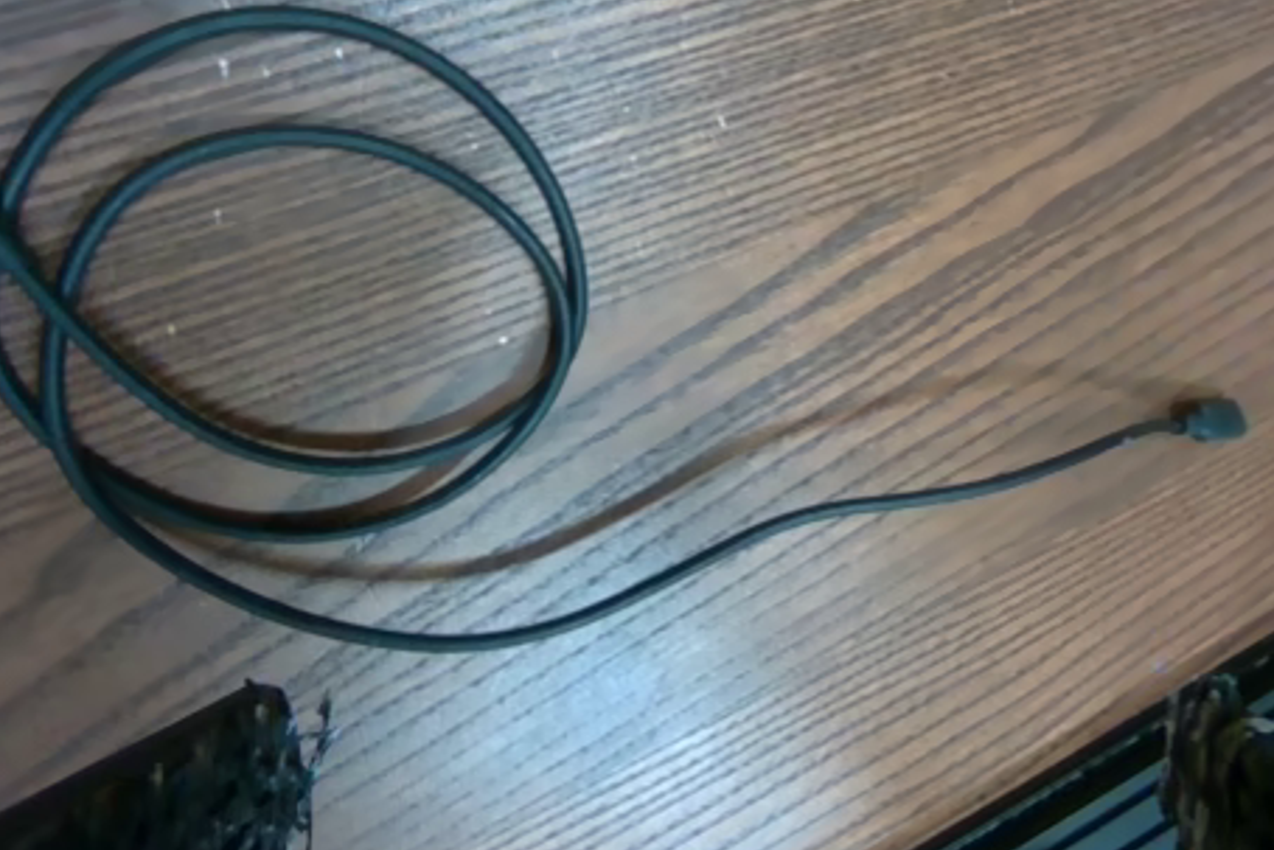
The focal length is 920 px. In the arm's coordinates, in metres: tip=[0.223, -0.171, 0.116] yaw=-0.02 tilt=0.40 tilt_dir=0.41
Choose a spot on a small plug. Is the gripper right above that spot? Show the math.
Small plug: pixel (1210, 416)
Spot straight below the gripper: (548, 416)
Error right in the image ~ 0.199 m
Error up in the image ~ -0.019 m
Image right, in the arm's axes = (cos(yaw), sin(yaw)) = (cos(-0.02), sin(-0.02)) = (1.000, -0.020)
Image up, in the arm's axes = (-sin(yaw), cos(yaw)) = (0.020, 1.000)
Move = error right * image right + error up * image up = 0.199 * (1.000, -0.020) + (-0.019) * (0.020, 1.000) = (0.199, -0.023) m
New position = tip + move = (0.223, -0.171) + (0.199, -0.023) = (0.422, -0.194) m
Length of the move = sqrt(0.199**2 + (-0.023)**2) = 0.200 m
Lined up (within 0.02 m)? 0.200 >= 0.02, so no
